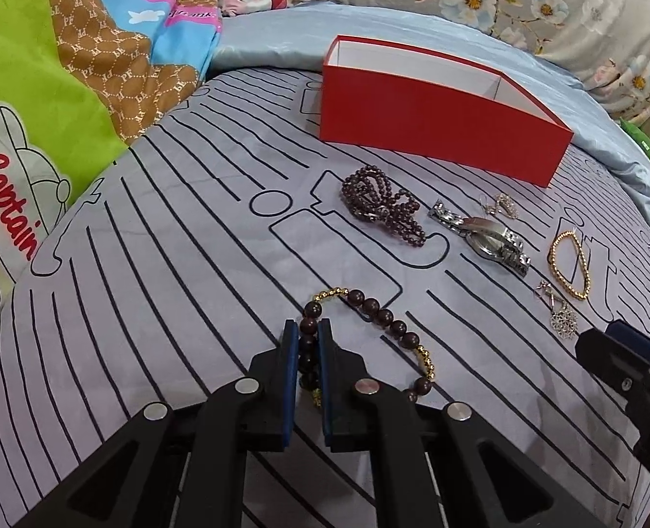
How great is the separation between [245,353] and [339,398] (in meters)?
0.058

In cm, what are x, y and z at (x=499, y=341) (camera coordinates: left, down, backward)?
(-9.2, 4.1, -13.4)

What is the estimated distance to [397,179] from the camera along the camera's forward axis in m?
0.204

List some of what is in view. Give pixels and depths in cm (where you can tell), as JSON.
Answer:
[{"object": "silver watch", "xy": [486, 232], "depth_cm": 16.6}, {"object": "open red box", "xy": [433, 125], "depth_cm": 20.7}, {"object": "dark bead bracelet", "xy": [375, 208]}, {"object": "colourful cartoon quilt", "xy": [15, 81]}]

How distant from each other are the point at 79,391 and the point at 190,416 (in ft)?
0.270

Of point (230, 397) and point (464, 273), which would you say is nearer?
point (230, 397)

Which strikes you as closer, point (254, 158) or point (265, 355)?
point (265, 355)

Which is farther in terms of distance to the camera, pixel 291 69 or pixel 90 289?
pixel 291 69

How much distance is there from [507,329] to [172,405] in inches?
6.59

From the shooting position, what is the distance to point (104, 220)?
158 mm

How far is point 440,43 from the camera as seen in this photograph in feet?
1.712

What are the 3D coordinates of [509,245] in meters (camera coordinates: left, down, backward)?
(-0.114, -0.010, -0.159)

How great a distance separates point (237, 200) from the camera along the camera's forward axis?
17.8 cm

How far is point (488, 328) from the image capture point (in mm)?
138

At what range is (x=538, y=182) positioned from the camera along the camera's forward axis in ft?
0.747

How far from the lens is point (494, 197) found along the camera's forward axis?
0.205 meters

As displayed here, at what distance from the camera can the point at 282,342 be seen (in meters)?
0.106

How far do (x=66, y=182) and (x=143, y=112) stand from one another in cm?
18.7
